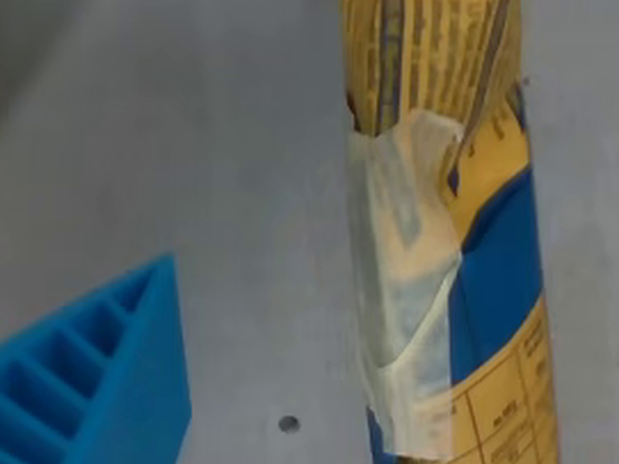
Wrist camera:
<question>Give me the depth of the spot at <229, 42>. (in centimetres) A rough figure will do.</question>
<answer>23 centimetres</answer>
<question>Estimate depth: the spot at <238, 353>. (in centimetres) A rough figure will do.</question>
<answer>26 centimetres</answer>
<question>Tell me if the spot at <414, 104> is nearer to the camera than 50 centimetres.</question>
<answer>Yes</answer>
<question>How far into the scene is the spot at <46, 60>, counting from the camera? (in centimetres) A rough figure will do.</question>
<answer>23 centimetres</answer>
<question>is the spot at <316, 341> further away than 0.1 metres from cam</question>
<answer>Yes</answer>
